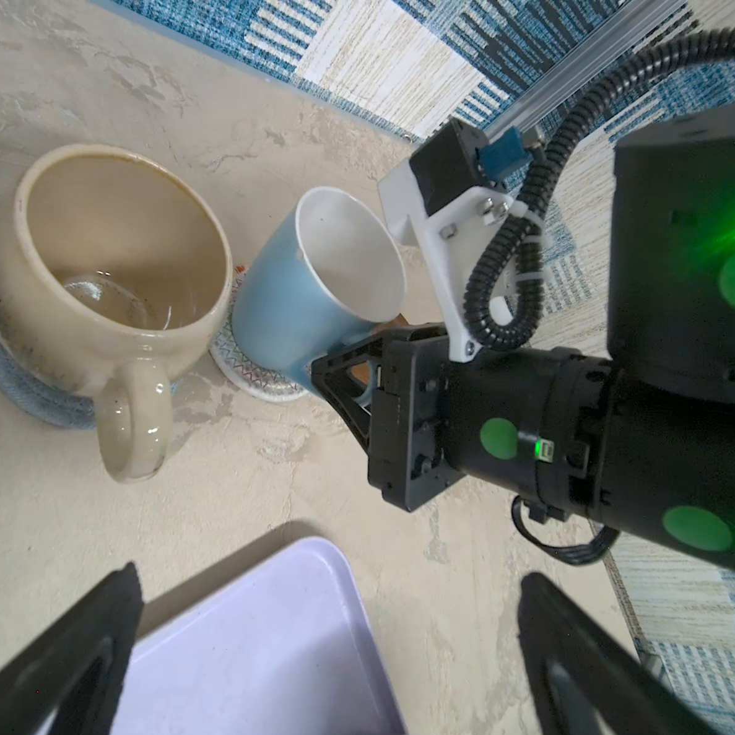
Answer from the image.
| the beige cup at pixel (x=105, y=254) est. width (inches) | 4.0 |
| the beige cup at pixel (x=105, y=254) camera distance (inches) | 8.9 |
